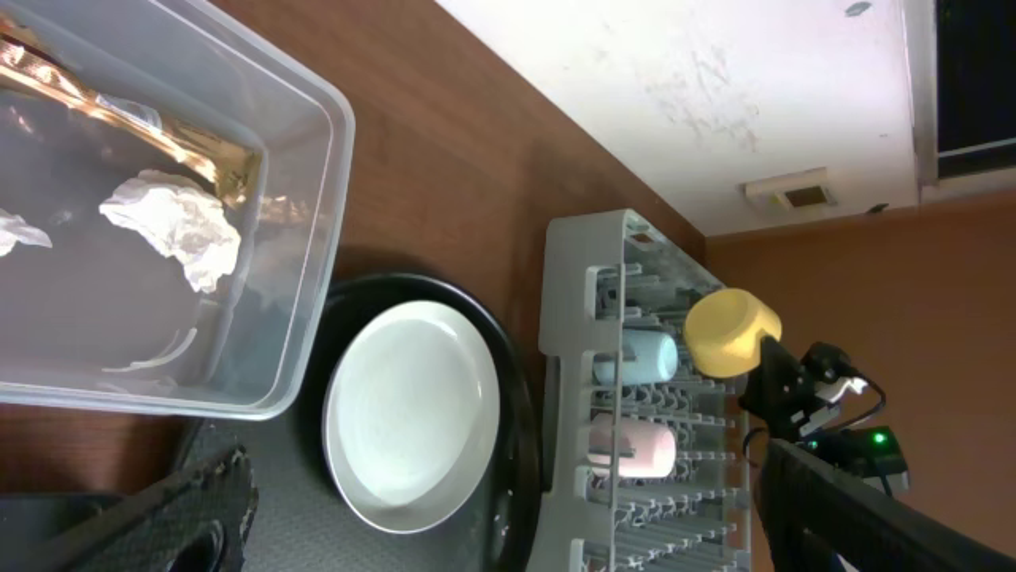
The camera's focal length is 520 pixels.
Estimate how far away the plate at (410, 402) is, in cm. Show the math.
Real size: about 18.6 cm
Edge pixels: (396, 533), (425, 302)
Size in pixels = sqrt((425 - 396)^2 + (533 - 302)^2) = 233 px
Distance = focal length * real size / size in pixels = 520 * 18.6 / 233 = 41.5 cm
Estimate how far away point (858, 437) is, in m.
0.600
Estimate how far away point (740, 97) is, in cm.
64.4
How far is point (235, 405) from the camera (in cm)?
24.2
